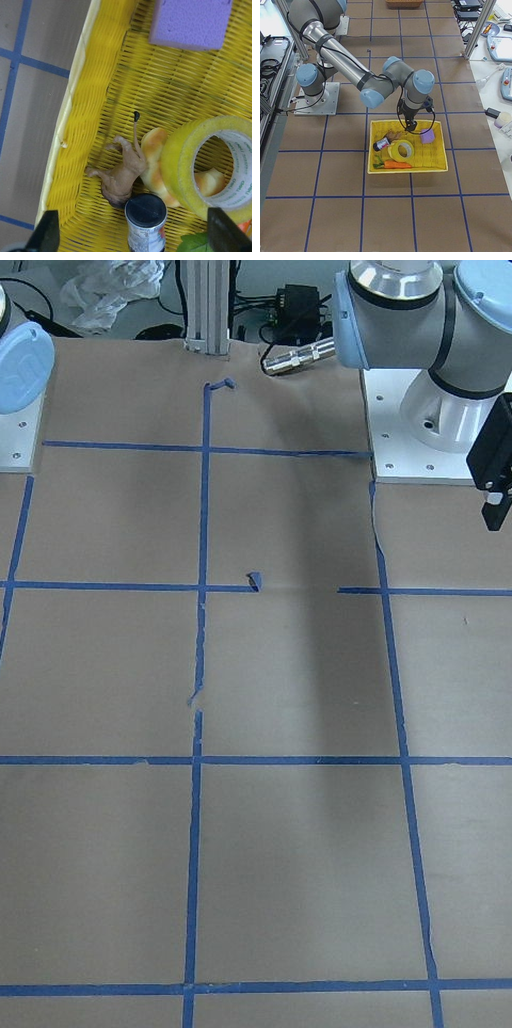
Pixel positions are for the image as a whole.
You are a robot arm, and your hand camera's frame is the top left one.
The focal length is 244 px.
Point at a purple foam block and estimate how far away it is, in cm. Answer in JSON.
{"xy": [191, 24], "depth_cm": 21.8}
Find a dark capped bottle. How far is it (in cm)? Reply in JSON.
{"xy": [145, 220], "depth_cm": 27.0}
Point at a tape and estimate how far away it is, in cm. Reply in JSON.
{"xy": [178, 157], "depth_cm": 24.8}
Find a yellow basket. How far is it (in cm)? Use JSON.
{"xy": [75, 105], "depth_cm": 24.9}
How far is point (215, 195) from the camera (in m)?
0.30
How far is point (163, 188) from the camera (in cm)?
29.0
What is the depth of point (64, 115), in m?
0.24
